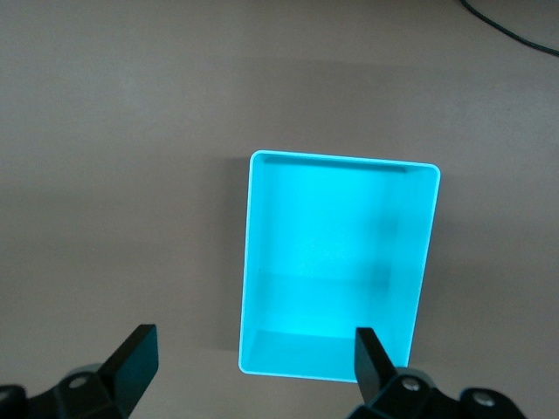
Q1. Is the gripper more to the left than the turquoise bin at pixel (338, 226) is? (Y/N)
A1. Y.

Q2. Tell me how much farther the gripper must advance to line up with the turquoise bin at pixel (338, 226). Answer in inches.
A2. 14.7in.

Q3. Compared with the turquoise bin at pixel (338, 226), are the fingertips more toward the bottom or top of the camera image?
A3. Bottom.

